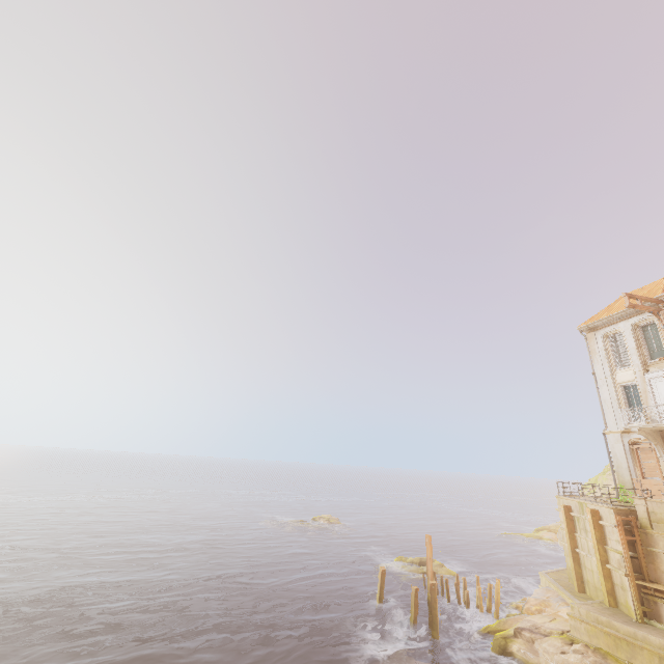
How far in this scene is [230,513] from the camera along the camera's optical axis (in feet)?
209

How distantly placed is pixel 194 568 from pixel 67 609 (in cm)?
1140

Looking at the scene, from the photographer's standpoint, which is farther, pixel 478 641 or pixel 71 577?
pixel 71 577

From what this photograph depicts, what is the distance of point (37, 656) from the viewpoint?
1725 cm

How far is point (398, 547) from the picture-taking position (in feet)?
149

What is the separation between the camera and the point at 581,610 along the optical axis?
1775 cm

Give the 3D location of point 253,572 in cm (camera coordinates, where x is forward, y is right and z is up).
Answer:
(3192, -753, -2309)

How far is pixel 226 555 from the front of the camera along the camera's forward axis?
36.6m

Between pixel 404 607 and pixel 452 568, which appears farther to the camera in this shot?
pixel 452 568

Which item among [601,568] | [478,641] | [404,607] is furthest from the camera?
[404,607]

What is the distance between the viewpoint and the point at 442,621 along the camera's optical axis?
2408 cm

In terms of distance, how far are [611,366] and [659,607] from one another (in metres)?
15.0

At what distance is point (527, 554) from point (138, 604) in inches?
1889

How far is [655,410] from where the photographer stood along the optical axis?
20.3 metres

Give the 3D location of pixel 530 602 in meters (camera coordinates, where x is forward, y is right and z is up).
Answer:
(22.23, 13.31, -18.10)

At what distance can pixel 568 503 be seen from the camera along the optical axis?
23875mm

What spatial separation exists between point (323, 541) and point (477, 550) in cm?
2174

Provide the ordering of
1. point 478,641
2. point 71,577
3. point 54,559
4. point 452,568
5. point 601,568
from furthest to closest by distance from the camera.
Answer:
point 452,568
point 54,559
point 71,577
point 478,641
point 601,568

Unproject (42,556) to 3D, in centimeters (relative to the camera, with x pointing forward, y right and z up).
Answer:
(3244, -2833, -2195)

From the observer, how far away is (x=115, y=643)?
1880cm

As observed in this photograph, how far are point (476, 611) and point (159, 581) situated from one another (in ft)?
85.9

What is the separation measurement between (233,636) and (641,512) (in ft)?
80.2

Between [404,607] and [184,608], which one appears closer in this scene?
[184,608]
